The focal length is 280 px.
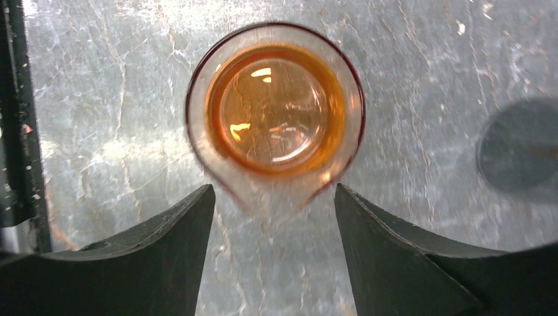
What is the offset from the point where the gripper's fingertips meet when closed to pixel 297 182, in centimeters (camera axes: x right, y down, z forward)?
(1.9, 0.3, 10.0)

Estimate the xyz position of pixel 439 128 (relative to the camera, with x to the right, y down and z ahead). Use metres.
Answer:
(0.141, -0.027, 0.246)

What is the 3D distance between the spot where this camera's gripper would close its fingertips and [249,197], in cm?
10.5

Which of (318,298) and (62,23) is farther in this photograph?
(318,298)

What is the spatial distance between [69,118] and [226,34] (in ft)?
0.488

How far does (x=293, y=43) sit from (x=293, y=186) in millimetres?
119

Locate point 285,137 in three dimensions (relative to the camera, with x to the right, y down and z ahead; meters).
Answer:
(0.007, -0.018, 0.242)

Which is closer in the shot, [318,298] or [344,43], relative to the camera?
[344,43]

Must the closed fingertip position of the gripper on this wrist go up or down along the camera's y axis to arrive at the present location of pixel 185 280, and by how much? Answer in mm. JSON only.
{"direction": "down", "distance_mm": 26}

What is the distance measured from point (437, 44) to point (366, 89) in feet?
0.226

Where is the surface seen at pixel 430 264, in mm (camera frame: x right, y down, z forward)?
(31, 22, 57)

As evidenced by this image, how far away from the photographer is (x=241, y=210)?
0.828ft

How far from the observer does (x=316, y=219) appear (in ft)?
0.840

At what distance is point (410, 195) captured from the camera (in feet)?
0.837

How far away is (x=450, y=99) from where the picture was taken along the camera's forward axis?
24.2cm

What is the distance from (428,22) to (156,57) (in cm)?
22.3

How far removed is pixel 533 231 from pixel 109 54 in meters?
0.409

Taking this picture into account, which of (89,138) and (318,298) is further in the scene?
(318,298)

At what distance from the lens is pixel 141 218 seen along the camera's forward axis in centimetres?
25.1

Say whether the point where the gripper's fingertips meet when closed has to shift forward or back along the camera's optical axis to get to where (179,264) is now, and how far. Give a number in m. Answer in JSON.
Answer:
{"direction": "back", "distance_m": 0.055}

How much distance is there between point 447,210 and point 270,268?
0.172m

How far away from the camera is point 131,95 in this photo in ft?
0.763

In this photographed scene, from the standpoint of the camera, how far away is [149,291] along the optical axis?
7.3 cm

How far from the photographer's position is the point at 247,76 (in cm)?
23.1

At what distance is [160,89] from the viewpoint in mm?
233
